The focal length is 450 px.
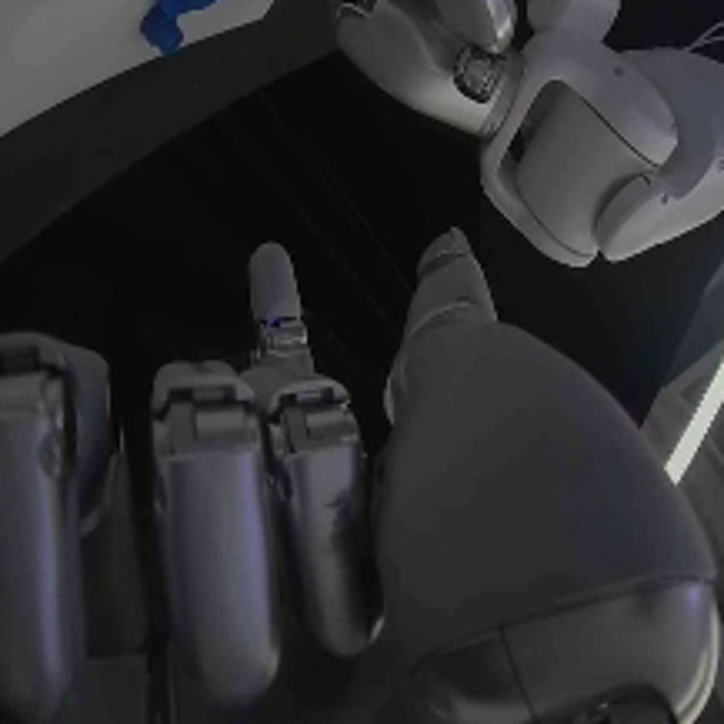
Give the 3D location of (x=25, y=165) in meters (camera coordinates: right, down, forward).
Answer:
(-0.212, -0.093, 0.224)

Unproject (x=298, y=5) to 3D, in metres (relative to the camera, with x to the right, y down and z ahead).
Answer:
(-0.070, -0.293, 0.402)

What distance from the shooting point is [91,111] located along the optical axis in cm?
25.0

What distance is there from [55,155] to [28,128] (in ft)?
0.167

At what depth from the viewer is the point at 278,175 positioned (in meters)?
0.745

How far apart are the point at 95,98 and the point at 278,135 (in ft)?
1.666

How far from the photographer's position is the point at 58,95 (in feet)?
0.662

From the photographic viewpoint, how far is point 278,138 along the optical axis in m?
0.720

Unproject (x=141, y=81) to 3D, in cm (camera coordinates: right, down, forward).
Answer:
(-16.2, -15.8, 27.7)

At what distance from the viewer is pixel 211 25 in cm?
29.2

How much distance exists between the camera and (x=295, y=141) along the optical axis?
0.723 m

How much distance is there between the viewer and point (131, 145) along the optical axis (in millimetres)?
347

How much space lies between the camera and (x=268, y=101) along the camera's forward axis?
0.696 m

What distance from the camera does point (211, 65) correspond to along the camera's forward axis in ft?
1.168
